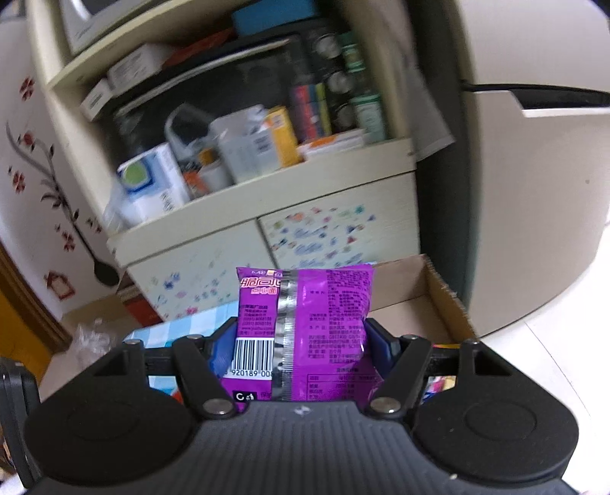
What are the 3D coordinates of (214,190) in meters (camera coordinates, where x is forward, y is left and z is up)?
(0.427, 0.137, 0.104)

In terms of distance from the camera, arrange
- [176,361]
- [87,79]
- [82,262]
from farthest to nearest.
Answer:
[82,262] → [87,79] → [176,361]

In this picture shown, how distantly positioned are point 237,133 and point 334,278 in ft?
0.963

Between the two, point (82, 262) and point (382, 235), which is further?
point (82, 262)

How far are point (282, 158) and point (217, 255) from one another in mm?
190

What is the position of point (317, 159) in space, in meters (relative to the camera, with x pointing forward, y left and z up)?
(0.408, -0.024, 0.145)

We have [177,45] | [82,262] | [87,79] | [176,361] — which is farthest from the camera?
[82,262]

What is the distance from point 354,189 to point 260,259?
0.630ft

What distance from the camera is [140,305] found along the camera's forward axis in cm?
70.1

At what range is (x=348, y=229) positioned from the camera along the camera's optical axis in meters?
0.468

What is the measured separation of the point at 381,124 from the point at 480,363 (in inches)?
16.98

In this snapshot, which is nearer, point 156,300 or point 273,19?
point 273,19

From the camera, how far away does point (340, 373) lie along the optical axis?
4.45 inches

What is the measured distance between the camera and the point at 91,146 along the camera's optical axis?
385mm

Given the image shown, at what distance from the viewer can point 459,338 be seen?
29.1cm

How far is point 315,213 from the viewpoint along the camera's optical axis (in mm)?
444

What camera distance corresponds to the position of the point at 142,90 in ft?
1.174

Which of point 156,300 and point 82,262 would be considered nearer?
point 156,300

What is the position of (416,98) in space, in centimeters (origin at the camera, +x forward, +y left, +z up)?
(39.9, -19.5, 26.6)

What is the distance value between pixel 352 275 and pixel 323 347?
1.49 inches

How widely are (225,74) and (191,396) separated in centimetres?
48.9

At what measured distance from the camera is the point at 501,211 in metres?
0.369

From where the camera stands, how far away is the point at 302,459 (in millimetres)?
41
